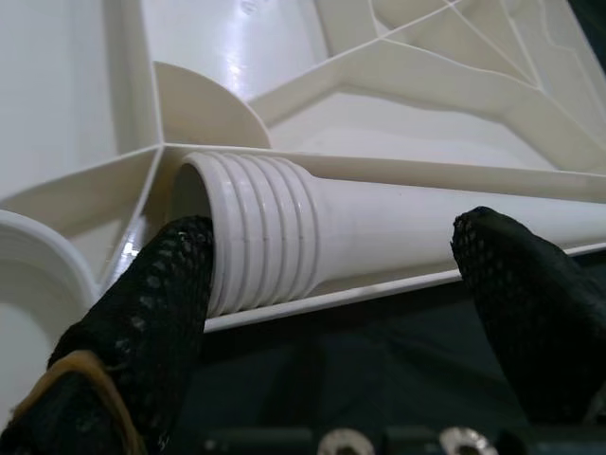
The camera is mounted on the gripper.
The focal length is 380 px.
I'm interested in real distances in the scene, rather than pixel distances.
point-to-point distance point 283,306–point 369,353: 2.8 in.
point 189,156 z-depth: 4.0 in.
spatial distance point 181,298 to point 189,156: 1.7 in.
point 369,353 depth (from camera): 6.5 in.
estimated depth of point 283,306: 4.5 in.
